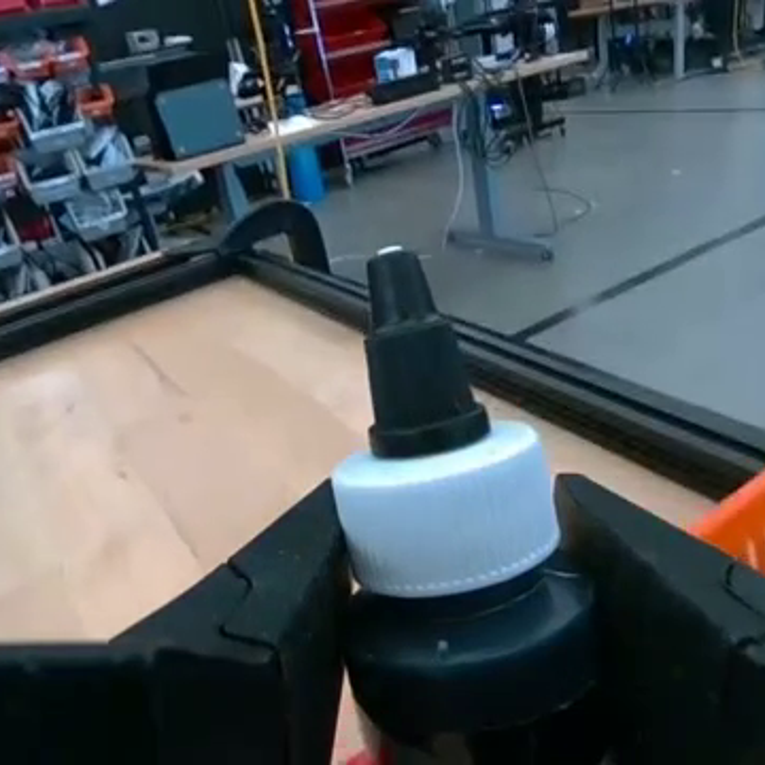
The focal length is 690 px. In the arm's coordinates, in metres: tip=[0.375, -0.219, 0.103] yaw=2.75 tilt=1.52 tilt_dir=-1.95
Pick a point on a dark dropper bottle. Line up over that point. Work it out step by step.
Dark dropper bottle: at (449, 555)
Spot straight below the gripper: (449, 502)
Offset right in the picture ≈ 0.000 m
Offset up in the picture ≈ -0.026 m
Picture right, in the arm's axes = (cos(yaw), sin(yaw)) = (cos(2.75), sin(2.75)) = (-0.924, 0.382)
Picture up, in the arm's axes = (-sin(yaw), cos(yaw)) = (-0.382, -0.924)
Move = offset right · picture right + offset up · picture up = 0.000 · (-0.924, 0.382) + (-0.026) · (-0.382, -0.924) = (0.010, 0.024) m
Goal = tip + move = (0.375, -0.219) + (0.010, 0.024) = (0.385, -0.195) m
Length of the move = √(0.010² + 0.024²) = 0.026 m
Already lined up (within 0.02 m)? 0.026 ≥ 0.02, so no
